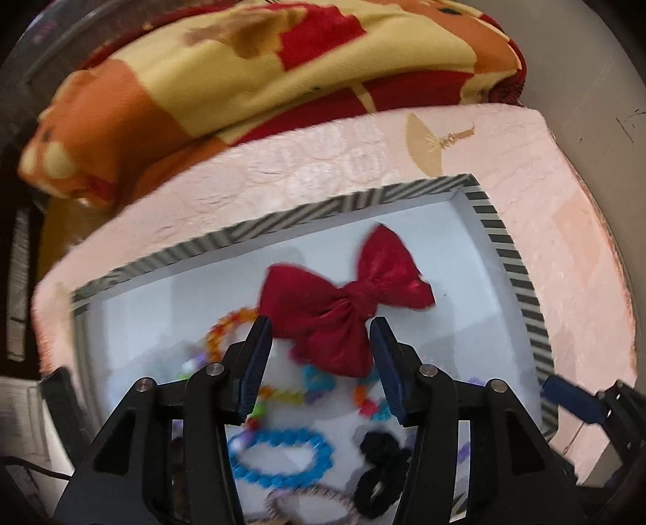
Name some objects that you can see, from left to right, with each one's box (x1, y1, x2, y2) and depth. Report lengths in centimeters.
multicolored beaded bracelet: [177, 352, 209, 380], 11.4 cm
orange beaded bracelet: [205, 307, 258, 362], 14.3 cm
blue beaded bracelet: [229, 428, 333, 490], 11.8 cm
multicolored beaded bracelet: [245, 365, 336, 430], 13.6 cm
red hair bow: [258, 225, 434, 377], 13.4 cm
multicolored beaded bracelet: [353, 367, 391, 421], 13.0 cm

